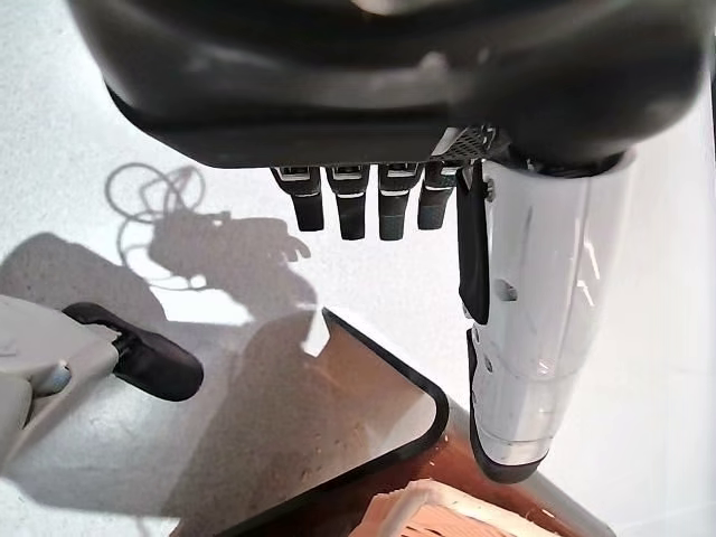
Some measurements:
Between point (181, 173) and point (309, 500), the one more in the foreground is point (309, 500).
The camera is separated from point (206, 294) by 0.502 metres.
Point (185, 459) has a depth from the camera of 0.473 metres.
